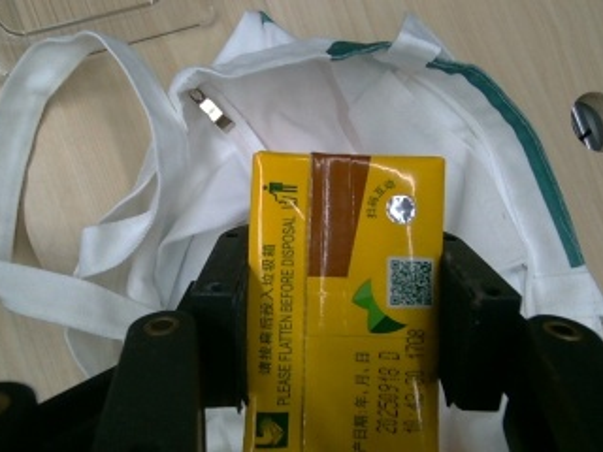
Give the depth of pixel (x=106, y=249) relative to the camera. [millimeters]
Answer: approximately 201 mm
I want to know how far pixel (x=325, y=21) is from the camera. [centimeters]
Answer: approximately 30 cm
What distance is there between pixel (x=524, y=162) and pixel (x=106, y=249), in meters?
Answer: approximately 0.23 m
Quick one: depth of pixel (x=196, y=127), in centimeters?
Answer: approximately 24 cm
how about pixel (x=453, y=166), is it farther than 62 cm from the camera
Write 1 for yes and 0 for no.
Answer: 0
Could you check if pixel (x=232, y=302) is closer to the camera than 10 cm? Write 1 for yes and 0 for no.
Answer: 1
